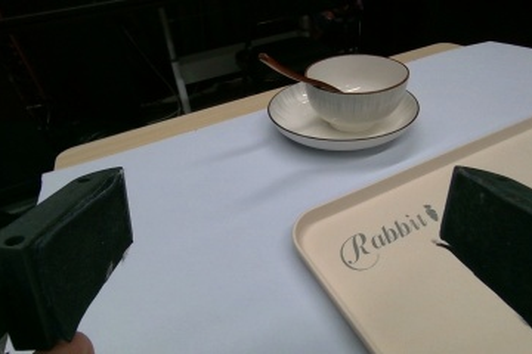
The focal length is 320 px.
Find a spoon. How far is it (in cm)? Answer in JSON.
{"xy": [268, 61], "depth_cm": 29.1}
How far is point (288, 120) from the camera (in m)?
0.42
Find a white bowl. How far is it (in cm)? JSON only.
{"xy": [370, 77], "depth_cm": 40.3}
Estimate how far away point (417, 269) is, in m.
0.24
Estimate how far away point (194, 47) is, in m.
1.60
